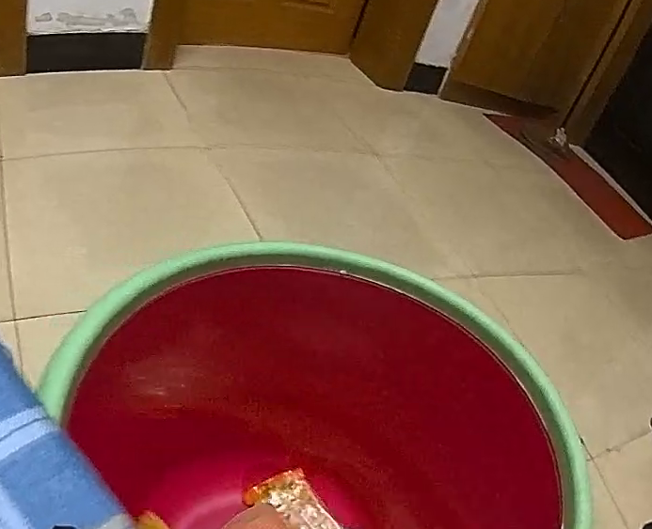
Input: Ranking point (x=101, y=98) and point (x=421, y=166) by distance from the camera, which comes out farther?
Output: point (x=421, y=166)
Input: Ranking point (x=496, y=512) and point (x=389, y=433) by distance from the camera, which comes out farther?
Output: point (x=389, y=433)
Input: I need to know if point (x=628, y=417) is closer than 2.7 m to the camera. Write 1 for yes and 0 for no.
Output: 1
